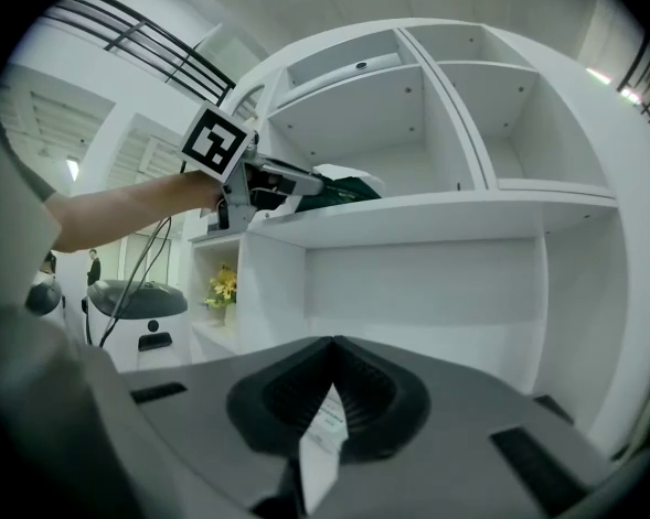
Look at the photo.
Q: For this image, determine the depth of pixel (x=394, y=303). (Unit: cm)
A: 40.3 cm
Q: Is the camera closer to pixel (x=476, y=306) than to pixel (x=379, y=163)?
A: Yes
Q: I want the one farther from the camera, pixel (x=280, y=330) or pixel (x=337, y=279).
A: Pixel (x=337, y=279)
Q: Pixel (x=214, y=322) nearer to the lens than pixel (x=417, y=285)?
A: No
